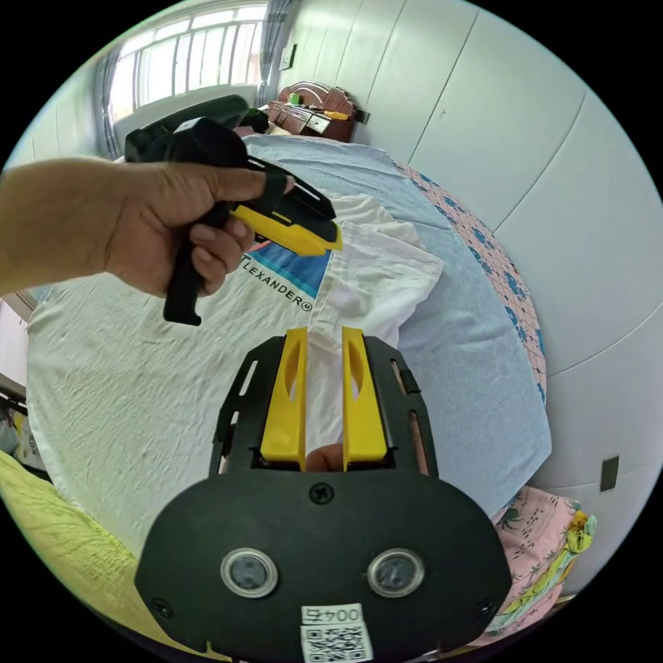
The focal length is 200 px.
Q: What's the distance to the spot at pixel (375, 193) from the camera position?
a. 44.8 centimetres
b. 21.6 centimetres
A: a
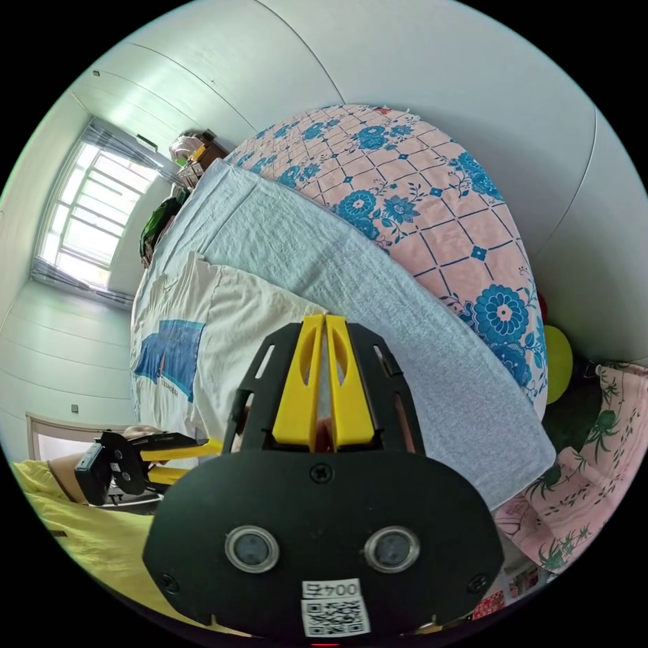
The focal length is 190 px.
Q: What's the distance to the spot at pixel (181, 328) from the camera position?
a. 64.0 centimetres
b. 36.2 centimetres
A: b
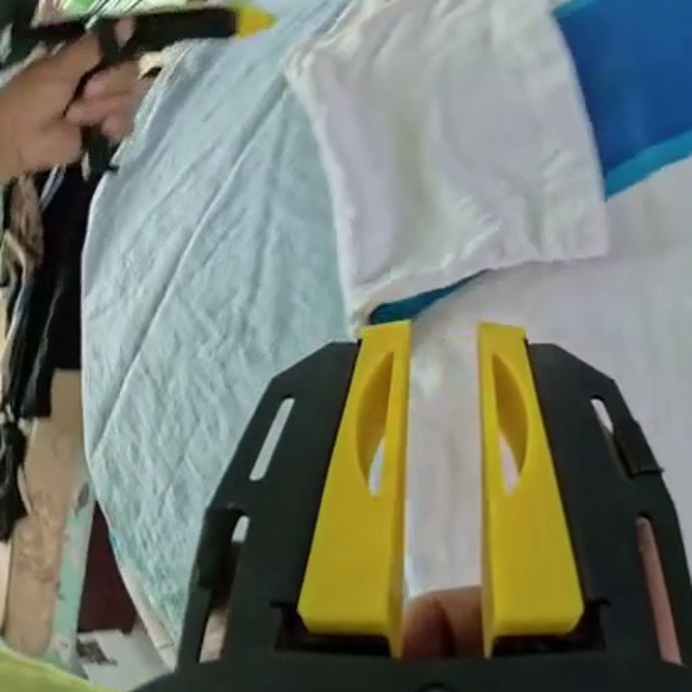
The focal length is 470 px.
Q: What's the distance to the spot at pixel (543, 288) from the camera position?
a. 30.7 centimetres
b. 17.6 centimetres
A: b
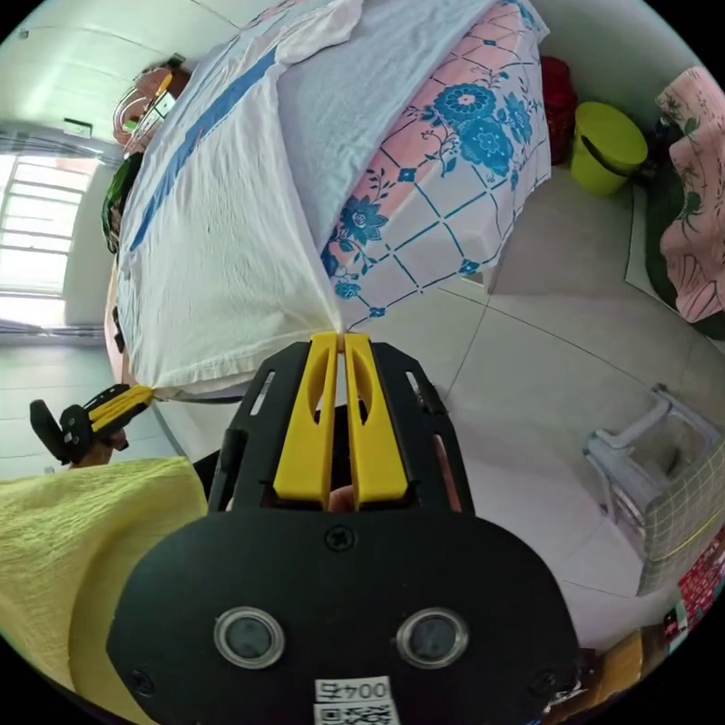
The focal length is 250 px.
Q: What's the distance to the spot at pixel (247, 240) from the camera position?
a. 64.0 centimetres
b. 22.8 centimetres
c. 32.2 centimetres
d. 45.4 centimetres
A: b
